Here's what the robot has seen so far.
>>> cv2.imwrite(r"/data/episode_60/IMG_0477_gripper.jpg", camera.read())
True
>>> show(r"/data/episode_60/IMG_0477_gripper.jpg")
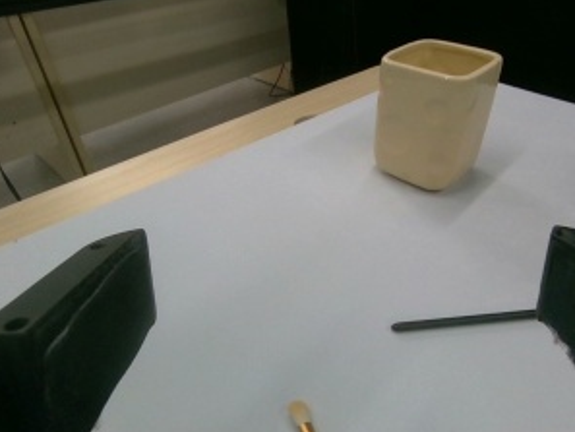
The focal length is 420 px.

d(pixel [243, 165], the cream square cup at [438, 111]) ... 7.8in
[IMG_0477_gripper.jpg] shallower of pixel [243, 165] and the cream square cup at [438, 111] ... the cream square cup at [438, 111]
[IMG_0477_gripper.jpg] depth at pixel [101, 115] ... 56.4in
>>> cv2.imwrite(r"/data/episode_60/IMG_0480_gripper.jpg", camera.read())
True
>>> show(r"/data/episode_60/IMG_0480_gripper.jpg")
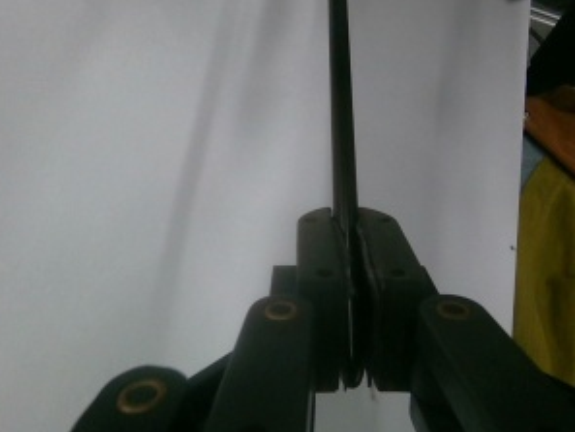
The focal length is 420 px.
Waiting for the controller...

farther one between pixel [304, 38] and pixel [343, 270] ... pixel [304, 38]
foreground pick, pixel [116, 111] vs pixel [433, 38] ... pixel [116, 111]
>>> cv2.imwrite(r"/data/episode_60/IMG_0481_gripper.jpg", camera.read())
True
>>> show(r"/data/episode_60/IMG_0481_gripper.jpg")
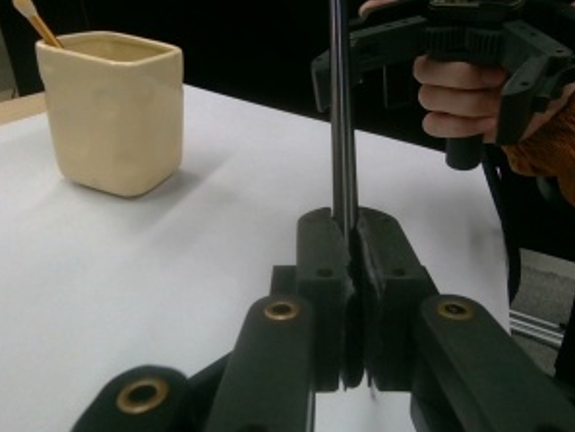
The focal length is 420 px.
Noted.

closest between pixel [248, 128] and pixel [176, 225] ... pixel [176, 225]
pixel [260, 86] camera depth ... 33.9in
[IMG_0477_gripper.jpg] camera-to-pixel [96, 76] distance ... 53.6in
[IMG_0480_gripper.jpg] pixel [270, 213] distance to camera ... 6.7in
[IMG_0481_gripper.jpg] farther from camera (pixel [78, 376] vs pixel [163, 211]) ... pixel [163, 211]
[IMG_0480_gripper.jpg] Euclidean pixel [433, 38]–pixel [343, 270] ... 7.0in
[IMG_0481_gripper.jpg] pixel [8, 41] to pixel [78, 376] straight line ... 50.5in
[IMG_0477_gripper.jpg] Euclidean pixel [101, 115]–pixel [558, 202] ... 55.7in
